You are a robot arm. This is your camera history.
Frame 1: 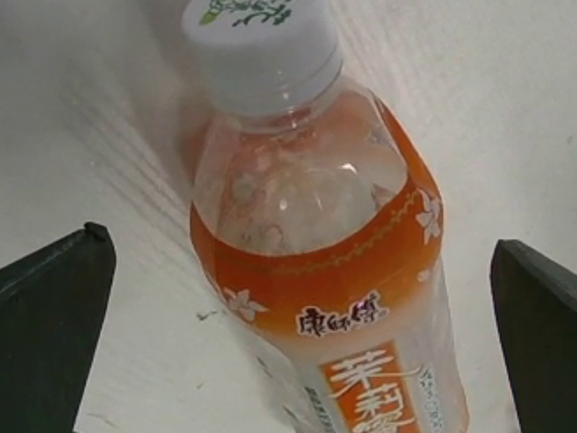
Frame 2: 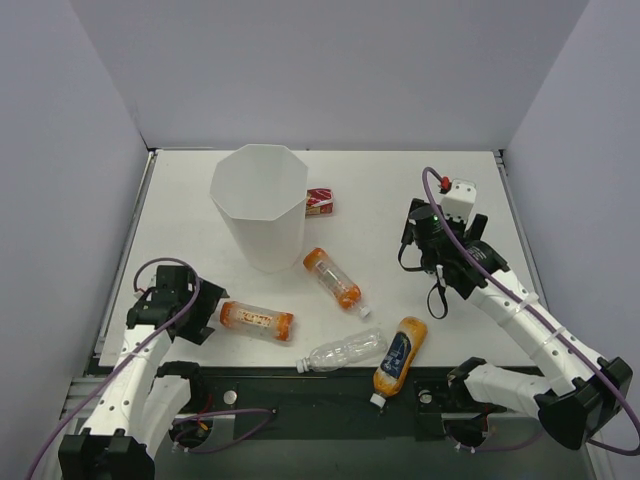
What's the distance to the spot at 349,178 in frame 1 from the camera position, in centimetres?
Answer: 15 cm.
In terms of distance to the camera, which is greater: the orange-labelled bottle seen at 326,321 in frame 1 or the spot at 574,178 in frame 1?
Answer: The spot at 574,178 in frame 1.
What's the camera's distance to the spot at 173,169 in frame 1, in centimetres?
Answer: 19 cm.
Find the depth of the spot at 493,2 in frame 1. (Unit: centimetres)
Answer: 20 cm.
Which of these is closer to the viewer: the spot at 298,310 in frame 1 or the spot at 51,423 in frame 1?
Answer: The spot at 51,423 in frame 1.
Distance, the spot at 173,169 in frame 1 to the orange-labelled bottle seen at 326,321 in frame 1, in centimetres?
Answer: 6 cm.
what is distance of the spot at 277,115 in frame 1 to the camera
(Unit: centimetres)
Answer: 14 cm.
